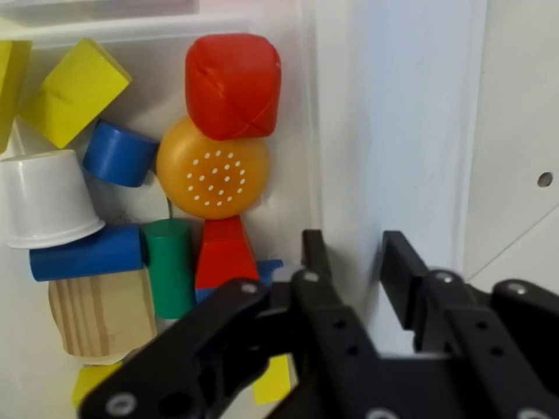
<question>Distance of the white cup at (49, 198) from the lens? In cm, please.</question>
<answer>22.0 cm</answer>
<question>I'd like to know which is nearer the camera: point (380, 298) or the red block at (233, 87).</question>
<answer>Point (380, 298)</answer>
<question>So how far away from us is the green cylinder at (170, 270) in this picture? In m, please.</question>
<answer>0.267 m</answer>
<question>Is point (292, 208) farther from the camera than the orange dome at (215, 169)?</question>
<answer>Yes</answer>
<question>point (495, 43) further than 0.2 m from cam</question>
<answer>Yes</answer>
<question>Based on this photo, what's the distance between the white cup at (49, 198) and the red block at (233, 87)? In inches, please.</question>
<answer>4.4 in</answer>
